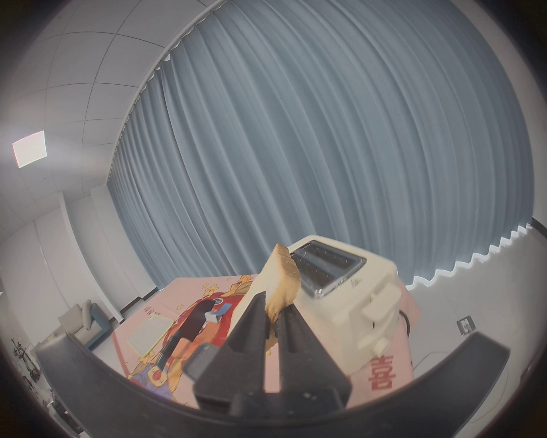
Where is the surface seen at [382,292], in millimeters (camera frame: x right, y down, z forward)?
(117, 79, 127)

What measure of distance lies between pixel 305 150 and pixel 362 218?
0.539 metres

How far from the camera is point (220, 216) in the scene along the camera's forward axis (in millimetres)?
1192

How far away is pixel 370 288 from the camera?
0.134 meters

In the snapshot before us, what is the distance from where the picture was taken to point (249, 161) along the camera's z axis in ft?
3.022

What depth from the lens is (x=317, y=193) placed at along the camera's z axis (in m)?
0.873

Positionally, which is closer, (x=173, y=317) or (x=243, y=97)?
(x=173, y=317)

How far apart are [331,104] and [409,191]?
0.664 m

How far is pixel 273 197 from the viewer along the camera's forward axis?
0.942 meters

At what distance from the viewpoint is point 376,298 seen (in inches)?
4.92

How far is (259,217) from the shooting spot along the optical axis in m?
1.049

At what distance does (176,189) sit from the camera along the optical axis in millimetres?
1254

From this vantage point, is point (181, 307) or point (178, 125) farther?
point (178, 125)

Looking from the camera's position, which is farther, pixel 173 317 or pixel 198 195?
pixel 198 195

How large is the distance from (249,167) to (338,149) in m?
0.565

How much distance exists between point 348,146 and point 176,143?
4.416ft

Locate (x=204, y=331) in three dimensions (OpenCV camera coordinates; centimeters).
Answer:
(-20.8, 33.6, 35.2)
